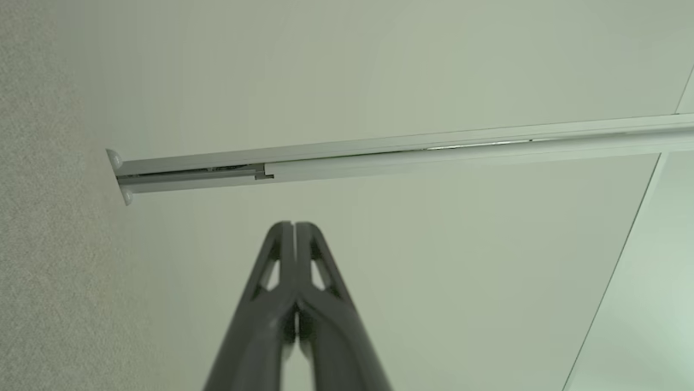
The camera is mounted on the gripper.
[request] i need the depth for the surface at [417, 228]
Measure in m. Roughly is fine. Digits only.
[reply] 0.89
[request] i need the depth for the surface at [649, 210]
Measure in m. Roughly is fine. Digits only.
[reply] 0.95
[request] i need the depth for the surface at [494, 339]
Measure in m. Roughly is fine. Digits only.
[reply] 1.11
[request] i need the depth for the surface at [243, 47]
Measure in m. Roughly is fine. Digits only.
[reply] 0.65
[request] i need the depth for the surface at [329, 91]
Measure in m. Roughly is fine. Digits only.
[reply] 0.71
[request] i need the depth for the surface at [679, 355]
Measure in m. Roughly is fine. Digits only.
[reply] 1.26
